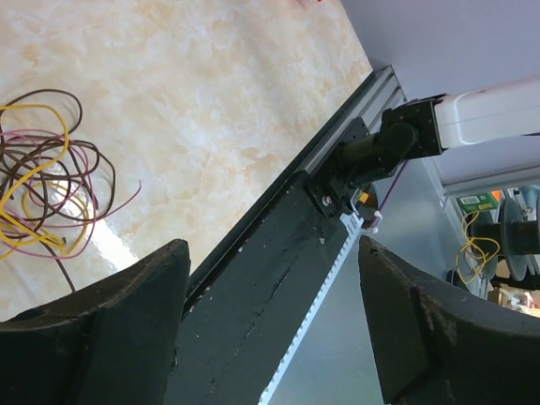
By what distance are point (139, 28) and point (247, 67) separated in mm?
131

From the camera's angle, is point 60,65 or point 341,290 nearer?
point 60,65

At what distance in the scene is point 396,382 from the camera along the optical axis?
10.2cm

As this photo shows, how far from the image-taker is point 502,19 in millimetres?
587

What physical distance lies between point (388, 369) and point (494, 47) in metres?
0.692

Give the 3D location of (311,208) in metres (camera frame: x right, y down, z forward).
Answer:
(0.052, 0.008, 0.455)

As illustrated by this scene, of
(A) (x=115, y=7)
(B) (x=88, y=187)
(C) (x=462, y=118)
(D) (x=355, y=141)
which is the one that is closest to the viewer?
(B) (x=88, y=187)

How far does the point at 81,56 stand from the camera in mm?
286

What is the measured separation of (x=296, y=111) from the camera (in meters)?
0.476

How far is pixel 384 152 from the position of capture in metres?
0.436

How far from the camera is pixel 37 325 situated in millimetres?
61

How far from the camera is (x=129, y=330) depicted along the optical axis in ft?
0.292

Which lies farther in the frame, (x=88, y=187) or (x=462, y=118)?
(x=462, y=118)

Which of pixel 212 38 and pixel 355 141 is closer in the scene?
pixel 212 38

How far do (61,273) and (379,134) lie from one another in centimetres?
36.6

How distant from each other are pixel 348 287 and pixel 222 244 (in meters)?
0.207

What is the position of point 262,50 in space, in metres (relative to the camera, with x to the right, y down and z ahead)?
(-0.009, -0.187, 0.448)

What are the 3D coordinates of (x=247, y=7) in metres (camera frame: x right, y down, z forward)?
(-0.028, -0.237, 0.441)

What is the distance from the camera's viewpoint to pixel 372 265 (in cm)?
12.5

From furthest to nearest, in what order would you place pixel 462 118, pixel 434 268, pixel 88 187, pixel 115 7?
pixel 434 268, pixel 462 118, pixel 115 7, pixel 88 187

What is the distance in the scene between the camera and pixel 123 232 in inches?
11.28

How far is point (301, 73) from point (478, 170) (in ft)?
1.574

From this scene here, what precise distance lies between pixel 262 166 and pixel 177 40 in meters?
0.154
